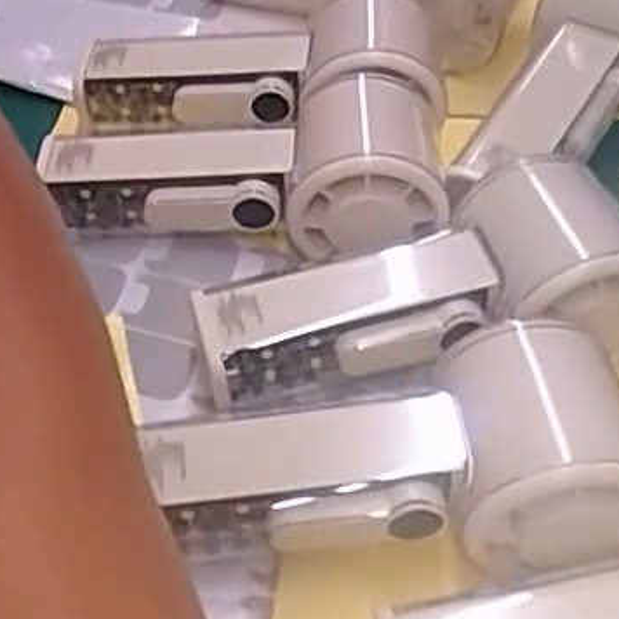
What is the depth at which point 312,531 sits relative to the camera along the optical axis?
31.4cm

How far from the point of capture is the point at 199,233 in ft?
1.295

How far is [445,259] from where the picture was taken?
362mm

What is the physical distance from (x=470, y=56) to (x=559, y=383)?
7.89 inches

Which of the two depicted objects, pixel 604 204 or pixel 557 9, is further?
pixel 557 9

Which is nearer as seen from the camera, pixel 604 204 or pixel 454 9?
pixel 604 204

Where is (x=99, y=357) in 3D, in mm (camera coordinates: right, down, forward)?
(-47, 11, 233)

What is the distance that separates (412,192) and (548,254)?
0.053 meters

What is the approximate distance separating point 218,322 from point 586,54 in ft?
0.685

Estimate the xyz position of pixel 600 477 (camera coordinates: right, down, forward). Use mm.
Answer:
(76, 43, 290)

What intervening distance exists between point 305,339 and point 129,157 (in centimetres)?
11.0

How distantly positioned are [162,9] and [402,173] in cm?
20.4

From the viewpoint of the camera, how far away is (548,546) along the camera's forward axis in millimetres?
307

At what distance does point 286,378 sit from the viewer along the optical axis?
0.361m

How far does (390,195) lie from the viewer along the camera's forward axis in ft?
1.212

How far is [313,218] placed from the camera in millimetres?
379

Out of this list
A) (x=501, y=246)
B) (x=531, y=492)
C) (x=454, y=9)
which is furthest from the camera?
(x=454, y=9)

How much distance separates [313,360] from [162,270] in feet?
0.250

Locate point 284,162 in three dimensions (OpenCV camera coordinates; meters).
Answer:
(-0.010, -0.055, 0.384)

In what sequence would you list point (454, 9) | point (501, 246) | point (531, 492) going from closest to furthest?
1. point (531, 492)
2. point (501, 246)
3. point (454, 9)

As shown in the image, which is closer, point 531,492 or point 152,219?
point 531,492

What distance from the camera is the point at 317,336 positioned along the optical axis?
0.344 m

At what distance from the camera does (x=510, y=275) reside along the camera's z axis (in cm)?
35.5
